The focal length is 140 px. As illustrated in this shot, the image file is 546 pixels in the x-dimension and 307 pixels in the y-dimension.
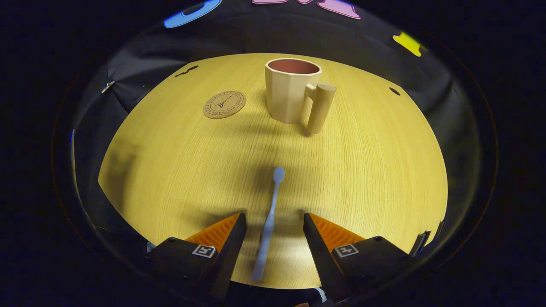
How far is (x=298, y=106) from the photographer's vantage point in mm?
177

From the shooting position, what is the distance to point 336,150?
0.189 m

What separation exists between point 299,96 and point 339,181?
0.137 metres

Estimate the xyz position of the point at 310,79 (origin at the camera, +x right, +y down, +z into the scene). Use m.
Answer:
(0.046, -0.106, 0.135)

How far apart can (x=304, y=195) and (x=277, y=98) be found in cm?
14.9

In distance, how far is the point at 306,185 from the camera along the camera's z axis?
167 mm

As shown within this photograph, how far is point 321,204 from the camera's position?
15.5 cm

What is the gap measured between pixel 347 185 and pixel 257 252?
15.2 centimetres

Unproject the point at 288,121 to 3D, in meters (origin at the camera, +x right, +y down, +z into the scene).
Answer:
(0.025, -0.065, 0.208)

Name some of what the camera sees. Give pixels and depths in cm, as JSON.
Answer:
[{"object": "pale blue toothbrush", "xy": [270, 219], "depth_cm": 14.6}, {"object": "coaster", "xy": [224, 104], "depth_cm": 24.2}, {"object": "cup", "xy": [290, 94], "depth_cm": 15.6}]

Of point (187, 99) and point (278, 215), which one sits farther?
point (187, 99)

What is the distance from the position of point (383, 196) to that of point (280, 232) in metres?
0.163

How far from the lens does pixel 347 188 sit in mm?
162

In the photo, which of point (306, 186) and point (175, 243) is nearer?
point (175, 243)

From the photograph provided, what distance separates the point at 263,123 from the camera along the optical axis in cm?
21.4

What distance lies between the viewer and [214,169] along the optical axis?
0.181 meters

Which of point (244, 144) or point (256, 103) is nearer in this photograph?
point (244, 144)

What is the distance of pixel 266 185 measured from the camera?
16.9cm
